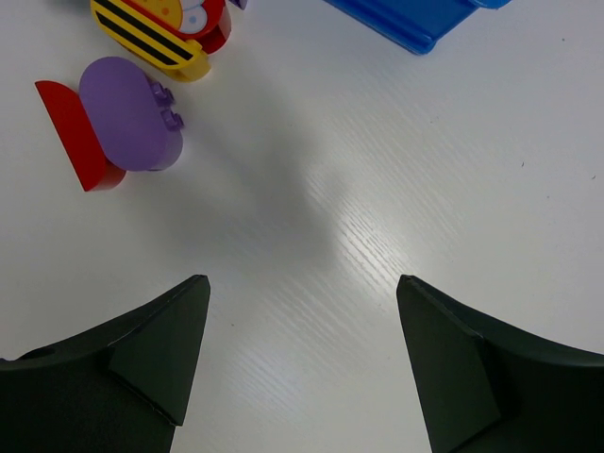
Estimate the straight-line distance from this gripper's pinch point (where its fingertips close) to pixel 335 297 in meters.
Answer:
0.116

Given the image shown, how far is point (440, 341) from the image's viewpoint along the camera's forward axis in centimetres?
10.3

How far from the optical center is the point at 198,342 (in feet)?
0.443

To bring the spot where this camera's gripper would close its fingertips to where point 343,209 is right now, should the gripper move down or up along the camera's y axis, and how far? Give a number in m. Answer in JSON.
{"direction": "up", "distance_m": 0.036}

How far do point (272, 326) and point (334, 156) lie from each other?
125 millimetres

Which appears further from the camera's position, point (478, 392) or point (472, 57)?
point (472, 57)

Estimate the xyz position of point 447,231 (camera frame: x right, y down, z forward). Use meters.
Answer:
(0.097, 0.000, 0.258)

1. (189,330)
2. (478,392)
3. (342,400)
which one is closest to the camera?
(478,392)

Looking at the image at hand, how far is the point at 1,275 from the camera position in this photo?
243 mm

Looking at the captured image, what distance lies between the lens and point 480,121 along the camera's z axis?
0.247 m

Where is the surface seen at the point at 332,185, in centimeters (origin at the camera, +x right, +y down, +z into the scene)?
(1.6, -3.0, 24.8)

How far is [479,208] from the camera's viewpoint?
0.257 metres

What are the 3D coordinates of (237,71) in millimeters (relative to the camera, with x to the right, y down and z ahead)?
(-45, -101, 233)

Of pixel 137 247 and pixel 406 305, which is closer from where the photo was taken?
pixel 406 305

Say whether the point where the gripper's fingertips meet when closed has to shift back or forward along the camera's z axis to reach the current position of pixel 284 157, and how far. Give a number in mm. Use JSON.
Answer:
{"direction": "forward", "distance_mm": 94}

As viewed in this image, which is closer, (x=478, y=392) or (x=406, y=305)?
(x=478, y=392)

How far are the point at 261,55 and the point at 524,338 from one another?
0.215 meters

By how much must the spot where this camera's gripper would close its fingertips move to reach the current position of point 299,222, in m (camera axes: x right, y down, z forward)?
(-0.003, -0.027, 0.102)

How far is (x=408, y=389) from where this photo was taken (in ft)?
0.905

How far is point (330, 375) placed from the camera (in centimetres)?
27.0

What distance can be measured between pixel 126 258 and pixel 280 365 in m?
0.130

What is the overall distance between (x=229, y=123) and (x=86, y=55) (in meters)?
0.095

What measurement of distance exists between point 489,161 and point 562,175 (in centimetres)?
5.6

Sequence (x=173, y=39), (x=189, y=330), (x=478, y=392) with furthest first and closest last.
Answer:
(x=173, y=39)
(x=189, y=330)
(x=478, y=392)

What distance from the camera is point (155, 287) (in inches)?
9.89

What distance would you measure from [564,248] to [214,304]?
0.832 feet

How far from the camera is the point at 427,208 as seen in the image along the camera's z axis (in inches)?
10.02
